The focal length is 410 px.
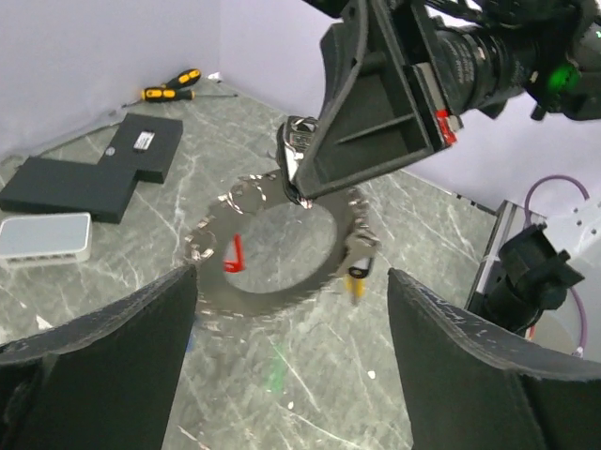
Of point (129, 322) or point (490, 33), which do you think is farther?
point (490, 33)

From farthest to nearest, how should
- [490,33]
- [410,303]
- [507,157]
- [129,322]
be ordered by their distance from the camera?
[507,157] → [490,33] → [410,303] → [129,322]

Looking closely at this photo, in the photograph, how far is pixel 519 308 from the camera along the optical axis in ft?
1.697

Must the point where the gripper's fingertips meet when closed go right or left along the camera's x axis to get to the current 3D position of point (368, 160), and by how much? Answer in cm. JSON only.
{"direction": "right", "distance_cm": 4.2}

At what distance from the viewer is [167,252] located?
0.564 meters

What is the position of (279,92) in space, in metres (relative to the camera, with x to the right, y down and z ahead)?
(-0.048, -0.303, 0.926)

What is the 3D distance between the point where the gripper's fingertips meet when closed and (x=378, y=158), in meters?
0.111

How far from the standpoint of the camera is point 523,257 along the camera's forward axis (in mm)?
488

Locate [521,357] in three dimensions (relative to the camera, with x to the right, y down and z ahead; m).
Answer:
(0.038, 0.023, 0.069)

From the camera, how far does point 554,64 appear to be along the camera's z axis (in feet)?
0.878

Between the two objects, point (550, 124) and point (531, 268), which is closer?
point (531, 268)

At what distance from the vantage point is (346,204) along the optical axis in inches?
10.58

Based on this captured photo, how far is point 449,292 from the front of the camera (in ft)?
1.964

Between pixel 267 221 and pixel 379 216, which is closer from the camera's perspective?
pixel 267 221

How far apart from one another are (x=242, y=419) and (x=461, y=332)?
397mm

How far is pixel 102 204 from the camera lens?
57.1cm

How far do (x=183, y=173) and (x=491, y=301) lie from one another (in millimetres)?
517

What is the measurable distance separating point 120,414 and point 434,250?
0.623 meters

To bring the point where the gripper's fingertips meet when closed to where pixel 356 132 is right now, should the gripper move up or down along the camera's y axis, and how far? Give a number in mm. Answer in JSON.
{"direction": "up", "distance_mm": 70}

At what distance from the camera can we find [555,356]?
0.070 metres

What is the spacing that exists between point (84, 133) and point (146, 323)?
0.723 meters

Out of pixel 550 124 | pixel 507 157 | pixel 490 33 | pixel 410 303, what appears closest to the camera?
pixel 410 303

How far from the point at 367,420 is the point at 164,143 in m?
0.534

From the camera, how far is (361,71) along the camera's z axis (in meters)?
0.229

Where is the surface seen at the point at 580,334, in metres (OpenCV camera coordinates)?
(0.410, 0.160, 0.579)

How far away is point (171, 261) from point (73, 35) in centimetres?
40.6

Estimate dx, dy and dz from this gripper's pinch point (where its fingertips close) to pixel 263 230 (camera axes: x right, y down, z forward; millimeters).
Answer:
(-53, -10, 477)
